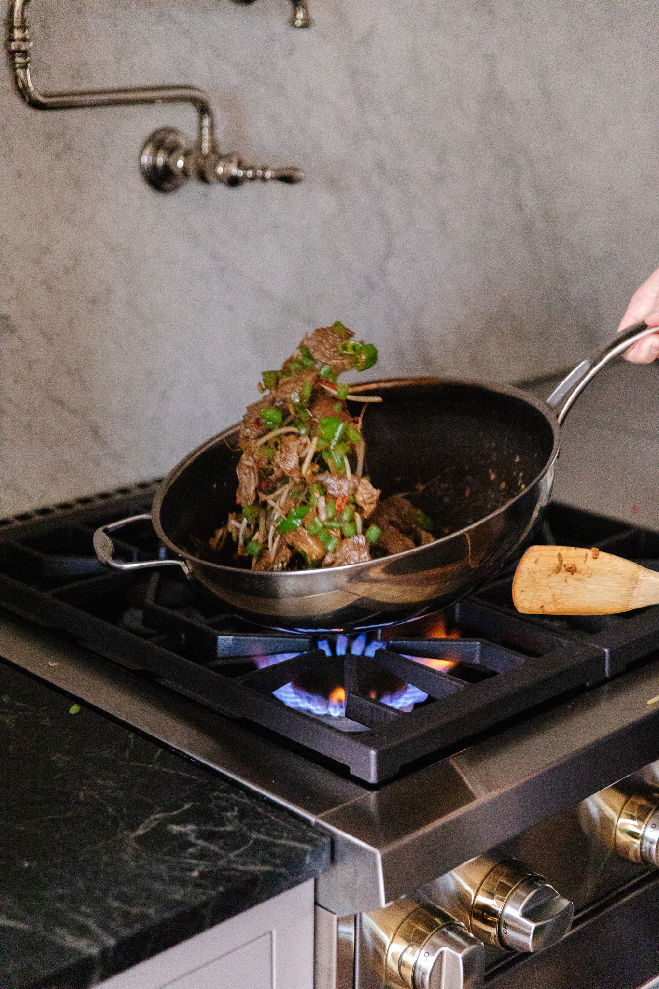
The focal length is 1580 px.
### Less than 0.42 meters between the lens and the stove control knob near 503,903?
No

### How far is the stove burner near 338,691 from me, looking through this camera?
About 1.20 meters

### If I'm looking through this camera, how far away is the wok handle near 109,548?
About 1.21 meters

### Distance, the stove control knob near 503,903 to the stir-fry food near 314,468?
About 0.36 meters

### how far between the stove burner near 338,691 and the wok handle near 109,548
About 0.21 meters

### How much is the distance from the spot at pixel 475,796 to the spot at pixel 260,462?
About 0.34 meters

